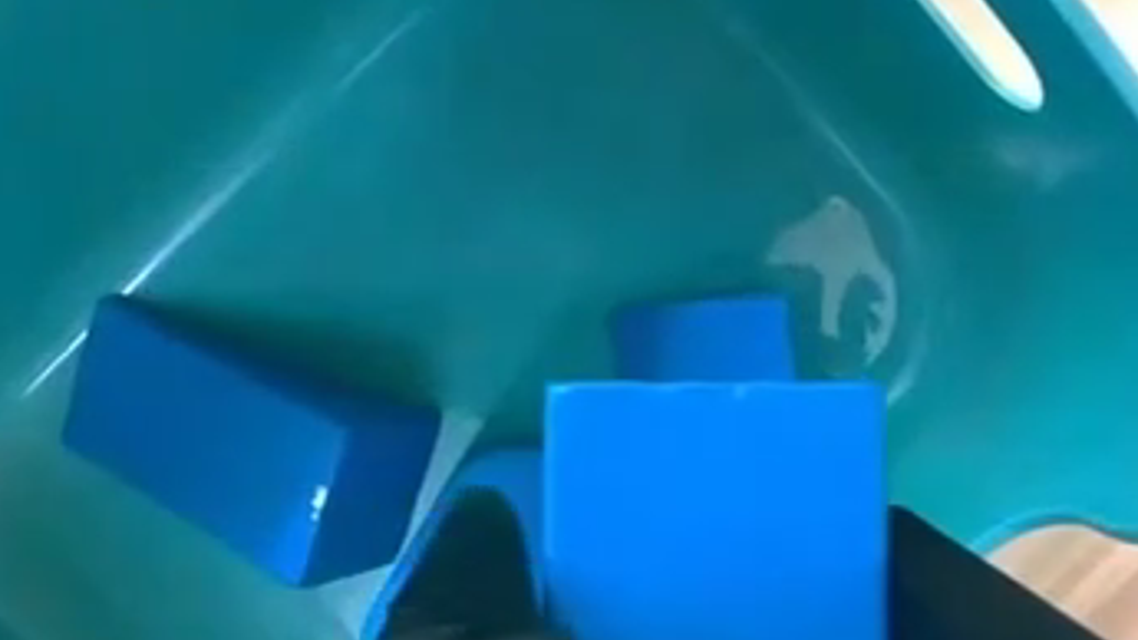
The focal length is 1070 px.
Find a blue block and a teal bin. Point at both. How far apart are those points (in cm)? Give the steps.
Blue block: at (282, 460), depth ≈ 17.7 cm
Teal bin: at (397, 67), depth ≈ 18.7 cm
Difference across the image ≈ 7.0 cm
Depth difference = 18.7 − 17.7 = 1.0 cm
Distance = √(difference across the image² + depth difference²) = √(7.0² + 1.0²) = 7.1 cm
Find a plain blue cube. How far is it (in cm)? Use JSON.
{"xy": [714, 338], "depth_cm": 17.9}
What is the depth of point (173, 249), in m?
0.191
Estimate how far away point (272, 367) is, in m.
0.189
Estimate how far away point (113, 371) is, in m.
0.189
